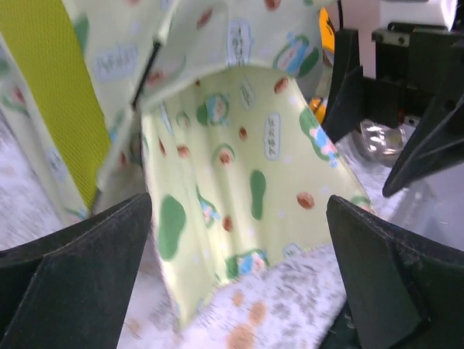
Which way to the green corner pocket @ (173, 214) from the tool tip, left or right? left
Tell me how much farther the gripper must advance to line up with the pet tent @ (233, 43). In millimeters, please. 159 millimeters
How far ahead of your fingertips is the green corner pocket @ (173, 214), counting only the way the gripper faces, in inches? 1.9 inches
